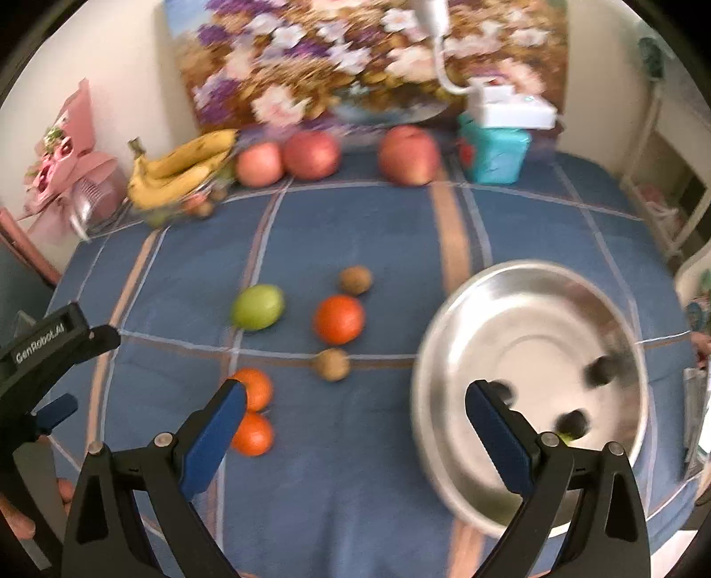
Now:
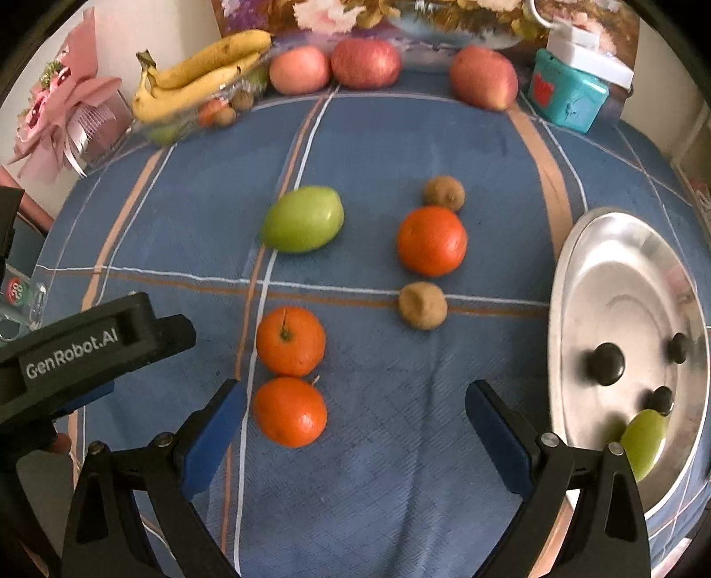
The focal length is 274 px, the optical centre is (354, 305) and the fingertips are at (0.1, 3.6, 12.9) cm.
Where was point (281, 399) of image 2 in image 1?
[243, 423]
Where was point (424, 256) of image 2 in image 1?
[329, 332]
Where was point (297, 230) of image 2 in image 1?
[254, 315]
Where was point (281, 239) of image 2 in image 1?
[243, 321]
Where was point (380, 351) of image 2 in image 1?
[307, 395]
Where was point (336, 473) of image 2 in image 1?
[281, 476]
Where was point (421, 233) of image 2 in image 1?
[326, 317]
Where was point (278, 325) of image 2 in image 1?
[242, 378]
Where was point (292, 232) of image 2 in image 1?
[250, 317]
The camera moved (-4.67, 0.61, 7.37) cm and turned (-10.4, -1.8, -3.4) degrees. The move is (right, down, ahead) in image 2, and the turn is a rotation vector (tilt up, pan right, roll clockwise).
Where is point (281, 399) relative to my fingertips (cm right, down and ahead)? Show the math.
Same point in image 1: (243, 423)
Lens distortion: too large to triangulate
Depth ~ 11.2 cm
Right of the camera ~ -3.2 cm
Down from the camera ~ 4.1 cm
From the fingertips = (right, down, depth) - fingertips = (-3.2, 4.1, 11.2) - (0.1, 3.6, 12.9) = (-3.3, 0.5, -1.7) cm
Between the fingers? maybe
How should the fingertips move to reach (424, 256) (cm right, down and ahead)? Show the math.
Same point in image 1: (329, 332)
Lens distortion: small
Without the rotation = (329, 332) rotated by (10.4, 1.8, 3.4) degrees = (338, 281)
Disparity in x = 338 - 424 = -86 px
Pixels from centre = 338 - 354 = -16 px
Depth = (focal length * move right - pixels from centre * move ahead) / disparity = (274 * (-4.67) - (-16) * 7.37) / (-86) = (-1279.58 - (-117.92)) / (-86) = -1161.66 / (-86) = 13.5 cm
Right of the camera ~ 3.6 cm
Down from the camera ~ -2.5 cm
From the fingertips = (right, down, depth) - fingertips = (3.6, -2.5, 13.5) - (0.1, 3.6, 12.9) = (3.5, -6.1, 0.6) cm
Between the fingers? no
